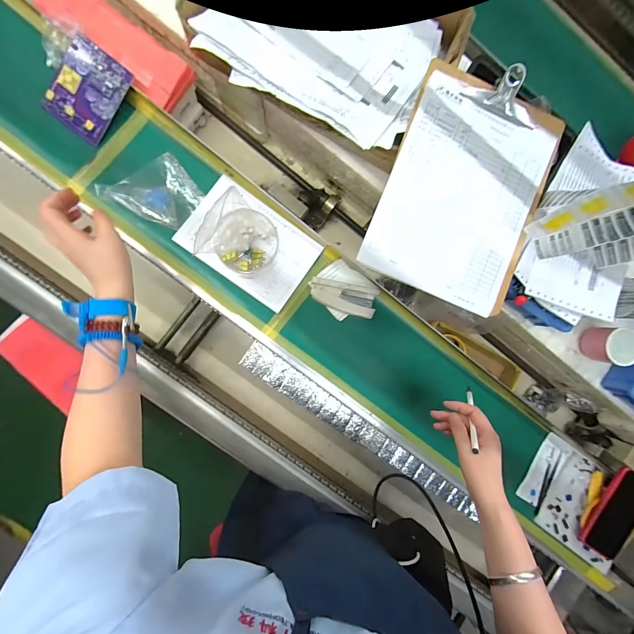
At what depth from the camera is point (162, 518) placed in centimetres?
24.5

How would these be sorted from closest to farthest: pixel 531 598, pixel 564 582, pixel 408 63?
pixel 531 598 < pixel 408 63 < pixel 564 582

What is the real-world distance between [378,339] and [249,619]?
416mm

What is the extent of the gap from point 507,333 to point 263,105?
614mm

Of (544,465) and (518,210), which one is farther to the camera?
(544,465)

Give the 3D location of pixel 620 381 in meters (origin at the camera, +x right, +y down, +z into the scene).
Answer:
(0.524, 0.112, 0.506)

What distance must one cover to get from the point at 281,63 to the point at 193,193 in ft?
0.745

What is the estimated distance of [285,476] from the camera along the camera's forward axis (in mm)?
488

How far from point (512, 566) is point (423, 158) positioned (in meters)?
0.510

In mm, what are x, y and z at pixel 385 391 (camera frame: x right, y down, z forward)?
(129, 139, 546)

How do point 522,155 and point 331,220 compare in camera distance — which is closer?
point 522,155

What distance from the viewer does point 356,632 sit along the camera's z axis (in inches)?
7.90

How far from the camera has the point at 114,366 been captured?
0.311 metres

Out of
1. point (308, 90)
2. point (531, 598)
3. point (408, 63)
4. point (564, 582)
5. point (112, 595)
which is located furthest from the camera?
point (564, 582)

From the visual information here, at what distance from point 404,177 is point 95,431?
478mm

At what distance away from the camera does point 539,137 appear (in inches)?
16.56

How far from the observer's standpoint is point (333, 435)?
61.9 cm

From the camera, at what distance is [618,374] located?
507 mm

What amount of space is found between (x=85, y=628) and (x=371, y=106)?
1.886 feet

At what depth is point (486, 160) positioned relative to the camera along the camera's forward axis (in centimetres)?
41.3

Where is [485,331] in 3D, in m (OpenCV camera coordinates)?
(0.352, 0.030, 0.609)

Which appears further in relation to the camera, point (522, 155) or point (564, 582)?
point (564, 582)

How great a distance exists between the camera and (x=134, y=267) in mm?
549
